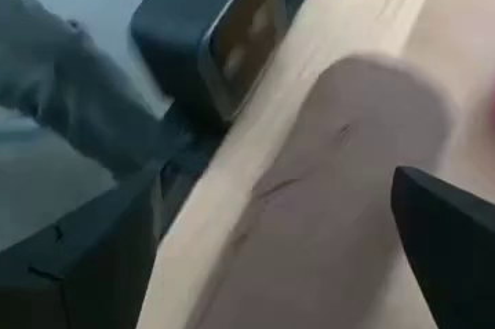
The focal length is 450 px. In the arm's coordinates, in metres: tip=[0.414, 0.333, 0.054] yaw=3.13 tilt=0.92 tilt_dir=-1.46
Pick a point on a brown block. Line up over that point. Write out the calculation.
Brown block: pixel (320, 190)
Where the gripper would land: (284, 226)
Gap right in the picture ≈ 0.012 m
Gap up in the picture ≈ 0.009 m
Picture right, in the arm's axes = (cos(yaw), sin(yaw)) = (cos(3.13), sin(3.13)) = (-1.000, 0.012)
Picture up, in the arm's axes = (-sin(yaw), cos(yaw)) = (-0.012, -1.000)
Move = gap right · picture right + gap up · picture up = 0.012 · (-1.000, 0.012) + 0.009 · (-0.012, -1.000) = (-0.012, -0.009) m
New position = tip + move = (0.414, 0.333) + (-0.012, -0.009) = (0.402, 0.324) m
Length of the move = √((-0.012)² + (-0.009)²) = 0.015 m
Lined up before the move (within 0.02 m)? 0.015 < 0.02, so yes
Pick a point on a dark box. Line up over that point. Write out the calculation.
Dark box: pixel (218, 24)
Where the gripper would land: (284, 226)
Gap right in the picture ≈ -0.013 m
Gap up in the picture ≈ 0.044 m
Picture right, in the arm's axes = (cos(yaw), sin(yaw)) = (cos(3.13), sin(3.13)) = (-1.000, 0.012)
Picture up, in the arm's axes = (-sin(yaw), cos(yaw)) = (-0.012, -1.000)
Move = gap right · picture right + gap up · picture up = -0.013 · (-1.000, 0.012) + 0.044 · (-0.012, -1.000) = (0.012, -0.044) m
New position = tip + move = (0.414, 0.333) + (0.012, -0.044) = (0.426, 0.289) m
Length of the move = √(0.012² + (-0.044)²) = 0.046 m
Lined up before the move (within 0.02 m)? 0.046 ≥ 0.02, so no
